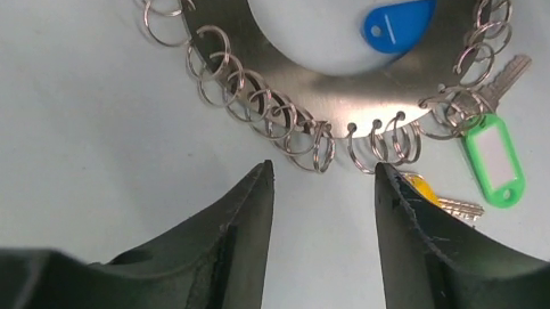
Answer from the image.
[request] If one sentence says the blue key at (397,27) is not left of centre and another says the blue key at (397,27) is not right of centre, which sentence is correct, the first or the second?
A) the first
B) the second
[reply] A) the first
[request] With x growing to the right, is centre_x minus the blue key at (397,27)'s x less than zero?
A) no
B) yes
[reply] B) yes
